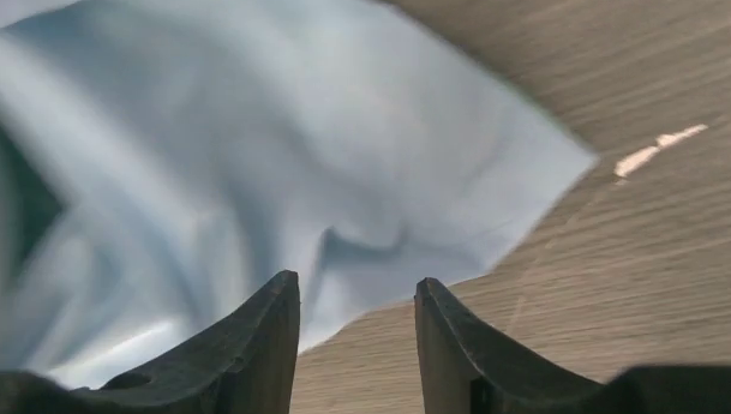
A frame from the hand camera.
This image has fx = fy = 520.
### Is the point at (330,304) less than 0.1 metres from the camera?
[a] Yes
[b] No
b

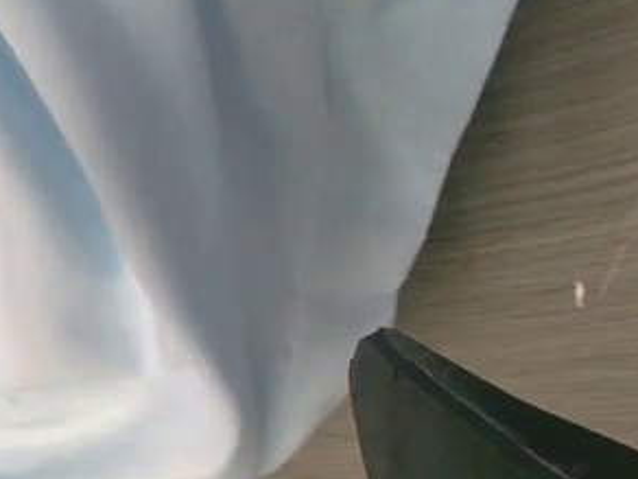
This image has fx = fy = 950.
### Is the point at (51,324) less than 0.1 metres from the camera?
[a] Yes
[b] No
b

